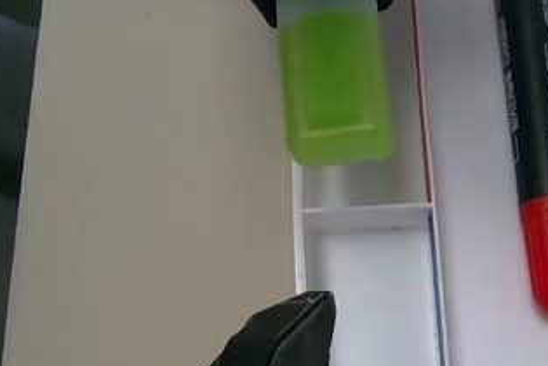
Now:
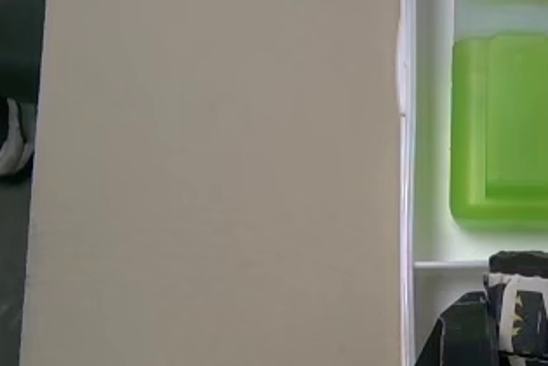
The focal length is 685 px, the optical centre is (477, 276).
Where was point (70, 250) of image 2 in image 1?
[56, 218]
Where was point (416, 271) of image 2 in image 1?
[306, 221]
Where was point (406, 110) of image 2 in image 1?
hidden
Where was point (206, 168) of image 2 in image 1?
[157, 163]
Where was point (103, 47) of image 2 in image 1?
[82, 87]
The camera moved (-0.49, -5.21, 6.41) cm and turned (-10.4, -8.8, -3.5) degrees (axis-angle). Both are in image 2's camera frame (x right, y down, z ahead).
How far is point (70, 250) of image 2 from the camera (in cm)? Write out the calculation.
Same point in image 1: (56, 218)
Lens distortion: small
Without the rotation = (56, 218) rotated by (10.4, 8.8, 3.5) degrees = (186, 77)
Disparity in y = 77 - 250 = -173 px
Pixels from centre = 77 - 276 = -199 px
Depth = (focal length × move down - pixels from centre × move ahead) / disparity = (685 × (-5.21) - (-199) × 6.41) / (-173) = (-3568.85 - (-1275.59)) / (-173) = -2293.26 / (-173) = 13.3 cm
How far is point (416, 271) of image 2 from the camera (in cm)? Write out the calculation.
Same point in image 1: (306, 221)
Lens distortion: small
Without the rotation = (306, 221) rotated by (10.4, 8.8, 3.5) degrees = (418, 88)
Disparity in y = 88 - 271 = -183 px
Pixels from centre = 88 - 276 = -188 px
Depth = (focal length × move down - pixels from centre × move ahead) / disparity = (685 × (-5.21) - (-188) × 6.41) / (-183) = (-3568.85 - (-1205.08)) / (-183) = -2363.77 / (-183) = 12.9 cm
